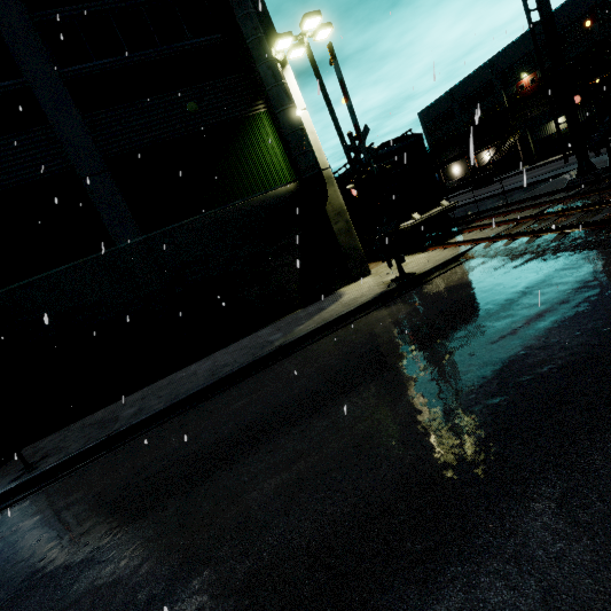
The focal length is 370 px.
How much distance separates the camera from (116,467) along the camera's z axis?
8136 mm

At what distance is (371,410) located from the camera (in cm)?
577

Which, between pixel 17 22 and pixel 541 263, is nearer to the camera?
pixel 541 263

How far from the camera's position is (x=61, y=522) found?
265 inches

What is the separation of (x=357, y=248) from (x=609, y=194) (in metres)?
9.11

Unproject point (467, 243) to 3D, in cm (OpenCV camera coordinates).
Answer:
(614, -232, 1371)

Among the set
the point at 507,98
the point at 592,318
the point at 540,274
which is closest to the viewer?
the point at 592,318

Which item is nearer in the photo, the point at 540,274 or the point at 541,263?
the point at 540,274

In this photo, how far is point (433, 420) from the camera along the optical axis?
485 centimetres

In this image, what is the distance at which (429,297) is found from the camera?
1034 centimetres

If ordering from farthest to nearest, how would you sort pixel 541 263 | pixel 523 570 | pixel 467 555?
pixel 541 263
pixel 467 555
pixel 523 570

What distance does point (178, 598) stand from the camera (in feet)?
12.6

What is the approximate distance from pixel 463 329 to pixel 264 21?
1463cm

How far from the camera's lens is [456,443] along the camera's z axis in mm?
4242

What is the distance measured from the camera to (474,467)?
3.79 meters

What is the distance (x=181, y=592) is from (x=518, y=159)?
52.5m

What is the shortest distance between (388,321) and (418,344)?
7.81 ft

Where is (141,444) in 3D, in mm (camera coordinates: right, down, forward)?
(-3899, 3331, 8851)

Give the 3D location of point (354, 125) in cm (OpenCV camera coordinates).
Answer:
(157, -562, 1160)

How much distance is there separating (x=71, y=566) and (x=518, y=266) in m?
11.1

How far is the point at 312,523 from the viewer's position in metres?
4.03

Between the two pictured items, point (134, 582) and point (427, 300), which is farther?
point (427, 300)

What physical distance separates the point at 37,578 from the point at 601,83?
23.3 metres
